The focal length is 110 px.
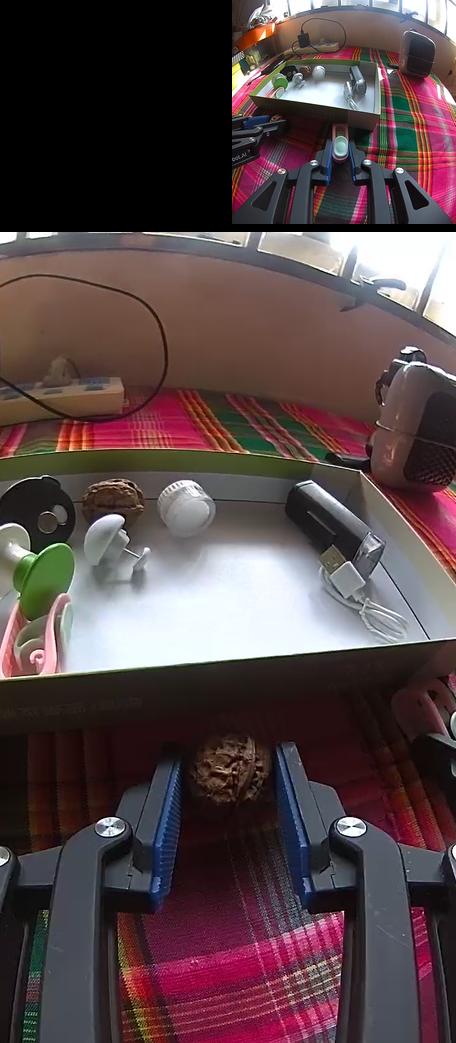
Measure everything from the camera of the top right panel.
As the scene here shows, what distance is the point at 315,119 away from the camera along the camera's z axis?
15.1 centimetres

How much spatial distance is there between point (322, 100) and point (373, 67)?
0.437ft

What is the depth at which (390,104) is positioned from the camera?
0.577 feet

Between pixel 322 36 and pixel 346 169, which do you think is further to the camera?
pixel 322 36

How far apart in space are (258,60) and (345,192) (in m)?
0.639

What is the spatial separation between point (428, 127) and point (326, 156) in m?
0.174

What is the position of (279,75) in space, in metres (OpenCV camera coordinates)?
(-0.145, -0.083, 0.199)

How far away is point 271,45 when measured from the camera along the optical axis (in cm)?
41.4

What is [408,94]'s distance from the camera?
19.8 centimetres

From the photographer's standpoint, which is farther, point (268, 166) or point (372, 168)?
point (268, 166)

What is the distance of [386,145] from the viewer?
4.94 inches

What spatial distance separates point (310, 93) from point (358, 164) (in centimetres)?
15.9

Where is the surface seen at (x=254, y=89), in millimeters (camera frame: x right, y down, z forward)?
(-188, -51, 162)

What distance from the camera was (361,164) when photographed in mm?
76

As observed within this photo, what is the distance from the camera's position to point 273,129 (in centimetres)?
10.5

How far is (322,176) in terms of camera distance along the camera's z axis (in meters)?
0.066

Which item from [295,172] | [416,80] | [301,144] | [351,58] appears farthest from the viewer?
[351,58]

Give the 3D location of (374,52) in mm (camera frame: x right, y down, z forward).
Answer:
(126, -244, 377)

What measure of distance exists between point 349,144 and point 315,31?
554 millimetres

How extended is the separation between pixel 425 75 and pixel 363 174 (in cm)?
32.6

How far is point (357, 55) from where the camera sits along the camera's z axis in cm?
34.4

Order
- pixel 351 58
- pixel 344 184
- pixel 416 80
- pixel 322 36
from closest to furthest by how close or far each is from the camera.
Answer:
pixel 344 184 < pixel 416 80 < pixel 351 58 < pixel 322 36

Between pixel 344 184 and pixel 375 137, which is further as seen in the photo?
pixel 375 137
